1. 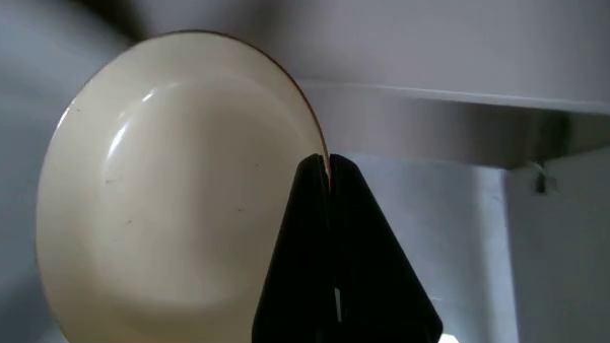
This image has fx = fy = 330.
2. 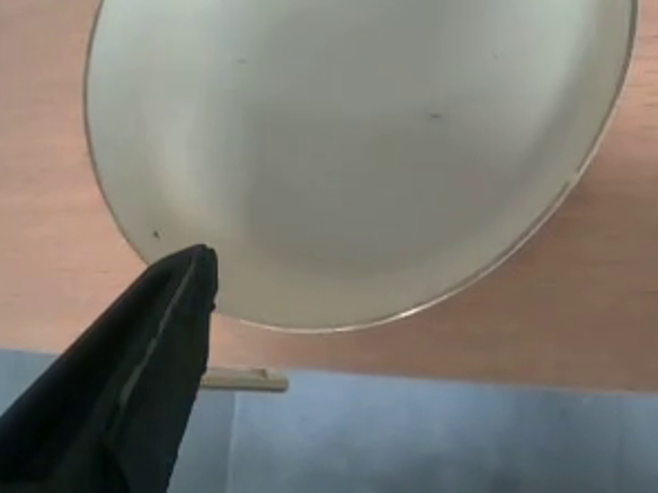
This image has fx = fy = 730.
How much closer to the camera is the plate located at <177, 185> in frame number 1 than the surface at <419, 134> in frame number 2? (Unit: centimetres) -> 4.0 cm
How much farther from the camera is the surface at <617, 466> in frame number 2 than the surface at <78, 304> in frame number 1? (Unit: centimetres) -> 64.4 cm
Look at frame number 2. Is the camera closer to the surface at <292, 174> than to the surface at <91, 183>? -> Yes
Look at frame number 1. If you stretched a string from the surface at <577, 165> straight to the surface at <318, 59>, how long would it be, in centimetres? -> 30.8 cm
